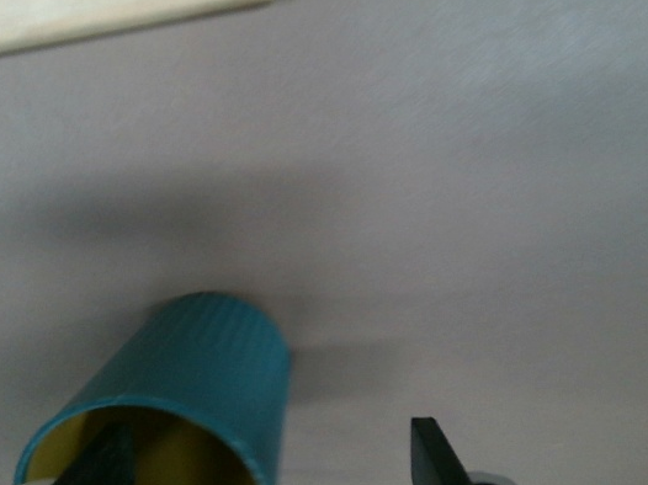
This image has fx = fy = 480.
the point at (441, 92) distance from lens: 8 inches
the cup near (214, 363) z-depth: 6 inches
